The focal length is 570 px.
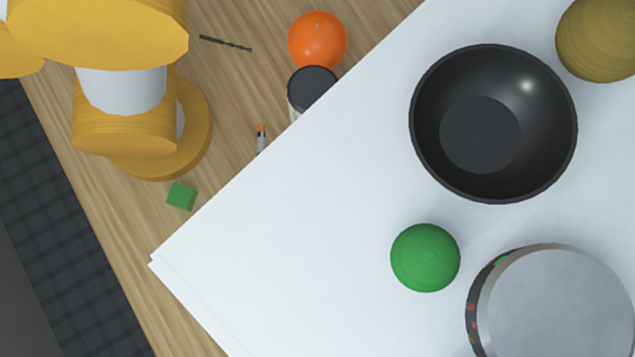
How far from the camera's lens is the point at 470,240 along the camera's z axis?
1.146 feet

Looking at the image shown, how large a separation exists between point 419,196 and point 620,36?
0.141 metres

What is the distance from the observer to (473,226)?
351 millimetres

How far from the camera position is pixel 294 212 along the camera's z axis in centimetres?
35.3

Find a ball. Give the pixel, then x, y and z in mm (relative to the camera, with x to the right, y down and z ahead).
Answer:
(425, 257), at (58, 43, 308)

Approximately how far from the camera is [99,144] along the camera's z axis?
0.534 meters

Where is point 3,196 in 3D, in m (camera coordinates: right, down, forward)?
(-0.720, 0.040, 1.285)

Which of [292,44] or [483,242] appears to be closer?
[483,242]

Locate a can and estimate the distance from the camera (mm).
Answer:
(551,321), 306 mm

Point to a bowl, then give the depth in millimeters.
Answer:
(493, 124), 360 millimeters

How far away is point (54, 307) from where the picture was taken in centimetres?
123.4

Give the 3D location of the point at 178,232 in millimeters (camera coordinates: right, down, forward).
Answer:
(-86, 34, 350)

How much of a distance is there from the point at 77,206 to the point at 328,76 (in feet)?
3.059

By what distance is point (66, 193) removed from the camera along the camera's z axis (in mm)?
1286

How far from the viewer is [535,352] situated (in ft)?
0.992

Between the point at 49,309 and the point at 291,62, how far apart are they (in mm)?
887

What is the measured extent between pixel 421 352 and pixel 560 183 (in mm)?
136

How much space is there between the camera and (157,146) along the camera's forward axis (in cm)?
55.3

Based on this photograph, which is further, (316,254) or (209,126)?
(209,126)
